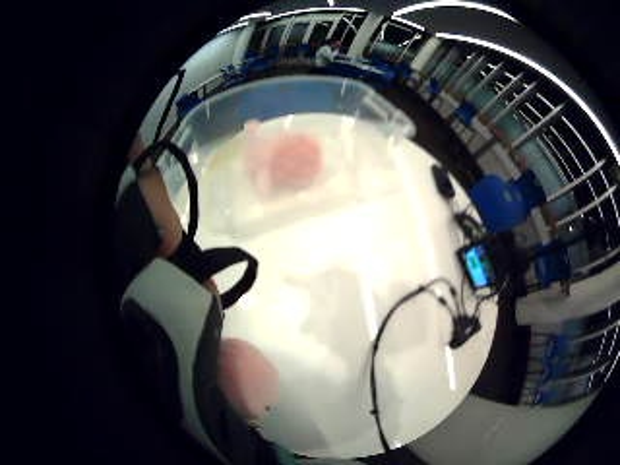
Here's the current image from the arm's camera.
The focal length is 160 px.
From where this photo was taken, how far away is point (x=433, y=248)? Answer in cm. 39.8
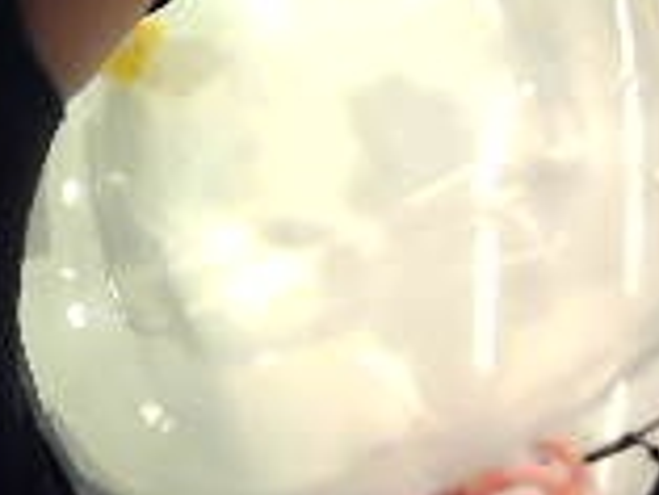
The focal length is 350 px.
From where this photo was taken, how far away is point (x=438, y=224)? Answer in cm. 22.1
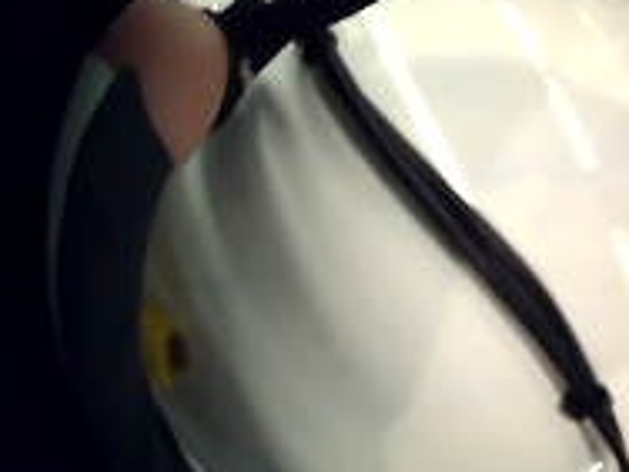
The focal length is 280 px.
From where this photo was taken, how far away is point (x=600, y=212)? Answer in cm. 6.0
